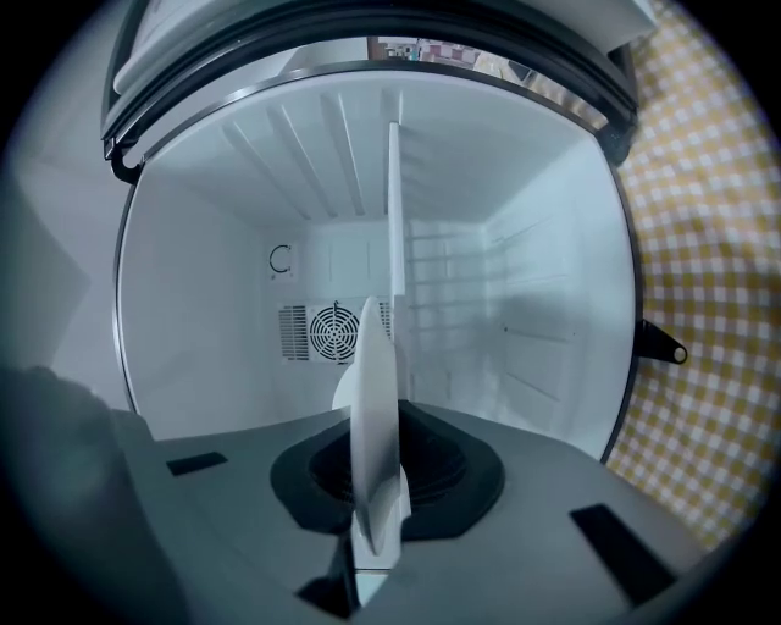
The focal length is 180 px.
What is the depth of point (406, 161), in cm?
14.1
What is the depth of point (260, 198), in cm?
17.0
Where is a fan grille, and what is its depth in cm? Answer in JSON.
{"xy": [334, 326], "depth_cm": 26.2}
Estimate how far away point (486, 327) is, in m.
0.275
